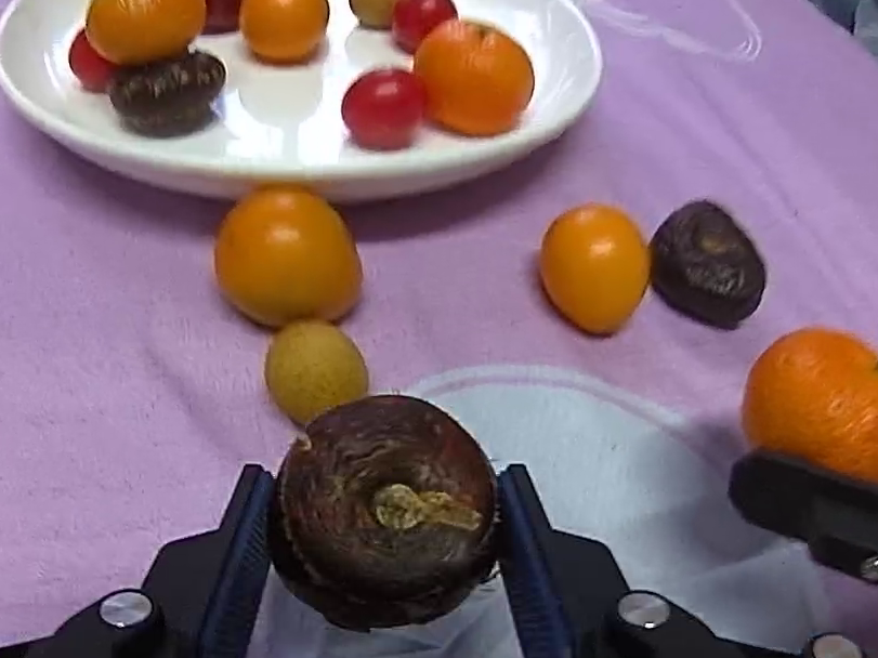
(1) With the gripper camera view in mind, would the dark brown wrinkled fruit at (x=382, y=489) be narrower than 4.8 centimeters? (yes/no)
Solution: Yes.
(2) What is the camera-frame offset (left/right, up/down, forward/back) of the white plate at (x=280, y=128) relative to the small yellow fruit at (x=316, y=367)?
Solution: 2.2 centimeters to the left, 8.3 centimeters up, 7.7 centimeters forward.
(3) Would getting the white plate at (x=280, y=128) to the dark brown wrinkled fruit at (x=382, y=489) involve moving it closer to the camera or farther from the camera?
Solution: Closer.
(4) Within the camera frame, is the white plate at (x=280, y=128) situated up or down from the dark brown wrinkled fruit at (x=382, y=489)?
Solution: Up.
